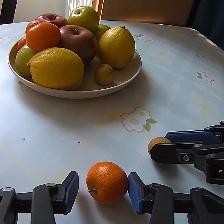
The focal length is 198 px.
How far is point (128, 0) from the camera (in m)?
0.46
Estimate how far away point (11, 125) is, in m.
0.20
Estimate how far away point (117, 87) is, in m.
0.23
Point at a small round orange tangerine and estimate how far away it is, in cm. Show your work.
Position in the image: (106, 182)
Opposite edges: (92, 197), (121, 168)
Size in the image = √((121 − 92)² + (197 − 168)²) = 41 px
Real size ≈ 3.1 cm
Depth = focal length × real size / size in the image = 198 × 3.1 / 41 = 15.0 cm
